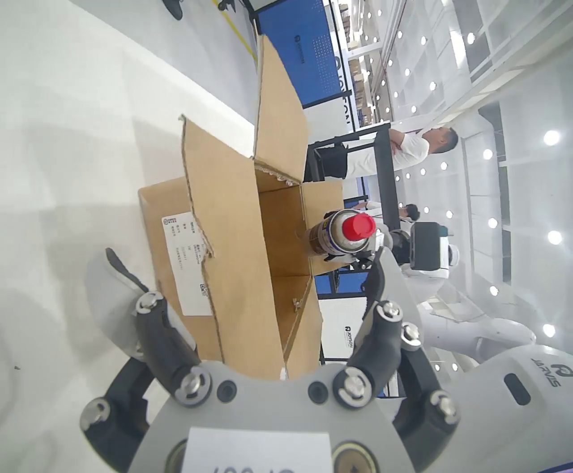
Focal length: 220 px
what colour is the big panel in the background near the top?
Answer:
the panel is blue.
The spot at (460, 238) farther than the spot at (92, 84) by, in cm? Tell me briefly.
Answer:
Looks like 499.3 centimetres.
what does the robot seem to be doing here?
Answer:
it looks like it's packing a can into a box or taking one out.
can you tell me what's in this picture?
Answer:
it's a sideways view from a gripper with dark fingers, showing an open cardboard box with a label on a white surface, a can with a red top, and people in a bright hall behind.
